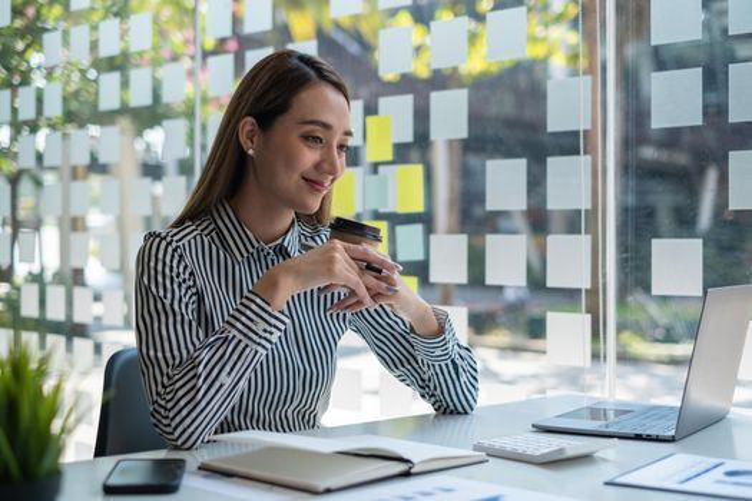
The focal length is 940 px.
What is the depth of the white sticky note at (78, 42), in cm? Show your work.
Endpoints: (80, 25), (80, 61)
Real size ≈ 16.0 cm
Size in pixels = 61 - 25 = 36 px
Depth = focal length × real size / size in pixels = 940 × 16.0 / 36 = 417.8 cm
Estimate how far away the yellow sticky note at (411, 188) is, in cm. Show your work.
Endpoints: (410, 164), (410, 213)
Real size ≈ 16.2 cm
Size in pixels = 213 - 164 = 49 px
Depth = focal length × real size / size in pixels = 940 × 16.2 / 49 = 310.8 cm
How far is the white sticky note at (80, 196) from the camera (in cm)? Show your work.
Endpoints: (80, 180), (80, 216)
Real size ≈ 15.7 cm
Size in pixels = 216 - 180 = 36 px
Depth = focal length × real size / size in pixels = 940 × 15.7 / 36 = 409.9 cm
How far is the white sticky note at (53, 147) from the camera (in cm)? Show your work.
Endpoints: (53, 131), (52, 167)
Real size ≈ 16.0 cm
Size in pixels = √((53 - 52)² + (167 - 131)²) = 36 px
Depth = focal length × real size / size in pixels = 940 × 16.0 / 36 = 417.8 cm
